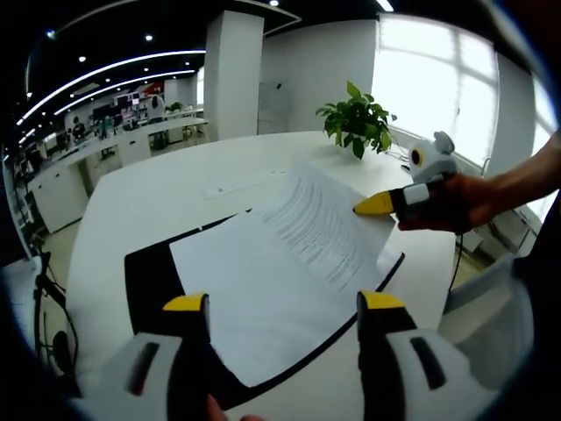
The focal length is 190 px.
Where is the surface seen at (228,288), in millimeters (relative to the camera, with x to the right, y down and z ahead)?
(-82, 117, 254)

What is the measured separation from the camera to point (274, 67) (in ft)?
9.165

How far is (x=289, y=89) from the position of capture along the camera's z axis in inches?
109.61

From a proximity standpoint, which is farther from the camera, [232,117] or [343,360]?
[232,117]

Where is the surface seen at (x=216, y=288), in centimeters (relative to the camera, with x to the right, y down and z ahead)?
(-10.0, 11.8, 25.1)

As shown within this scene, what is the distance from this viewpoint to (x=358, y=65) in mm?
1821

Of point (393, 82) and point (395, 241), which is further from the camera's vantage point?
point (393, 82)

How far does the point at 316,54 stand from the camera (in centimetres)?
214.2

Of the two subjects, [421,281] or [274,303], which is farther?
[421,281]

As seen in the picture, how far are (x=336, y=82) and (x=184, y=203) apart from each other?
2.766m

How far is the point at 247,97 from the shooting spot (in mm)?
2512

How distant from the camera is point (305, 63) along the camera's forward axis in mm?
2349

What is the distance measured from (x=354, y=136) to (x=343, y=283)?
2.351 feet

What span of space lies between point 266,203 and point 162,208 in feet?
0.912

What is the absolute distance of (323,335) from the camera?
0.642ft

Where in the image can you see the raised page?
[320, 224]

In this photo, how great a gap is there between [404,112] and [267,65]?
275.8 centimetres

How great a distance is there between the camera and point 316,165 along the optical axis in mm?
725
